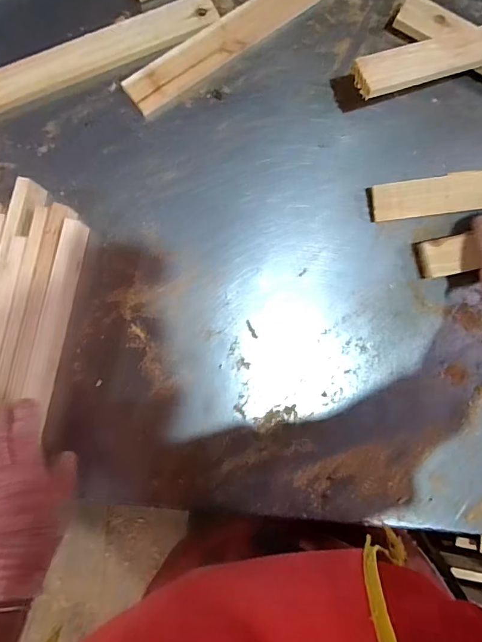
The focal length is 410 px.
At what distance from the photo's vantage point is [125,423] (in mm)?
534

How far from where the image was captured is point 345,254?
1.828 ft

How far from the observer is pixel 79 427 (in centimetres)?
53.2

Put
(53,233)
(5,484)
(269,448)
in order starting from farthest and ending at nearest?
(269,448) → (53,233) → (5,484)

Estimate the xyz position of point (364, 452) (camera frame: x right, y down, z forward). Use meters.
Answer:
(0.162, 0.170, 0.549)

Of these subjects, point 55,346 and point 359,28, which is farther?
point 359,28

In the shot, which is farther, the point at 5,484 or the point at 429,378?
the point at 429,378

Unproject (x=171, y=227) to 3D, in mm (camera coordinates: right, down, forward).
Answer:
(-94, -128, 553)

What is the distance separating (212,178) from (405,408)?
1.332 feet

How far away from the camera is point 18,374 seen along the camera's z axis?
0.48 metres

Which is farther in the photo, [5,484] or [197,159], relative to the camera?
[197,159]

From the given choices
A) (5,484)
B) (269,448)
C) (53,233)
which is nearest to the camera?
(5,484)

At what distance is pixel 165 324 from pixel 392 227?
33.8 cm

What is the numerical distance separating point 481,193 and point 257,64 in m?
0.35

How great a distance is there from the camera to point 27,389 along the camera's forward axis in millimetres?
482

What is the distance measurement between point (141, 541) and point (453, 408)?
1.08m

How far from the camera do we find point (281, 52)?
0.56 m

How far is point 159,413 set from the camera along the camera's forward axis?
53.7 cm

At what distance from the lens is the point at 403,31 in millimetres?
546

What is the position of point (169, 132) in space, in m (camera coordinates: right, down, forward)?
(-0.097, -0.259, 0.550)

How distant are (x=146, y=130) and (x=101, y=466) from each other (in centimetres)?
44.1

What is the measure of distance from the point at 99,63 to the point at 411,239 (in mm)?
492

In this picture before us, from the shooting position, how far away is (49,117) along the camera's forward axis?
542 mm
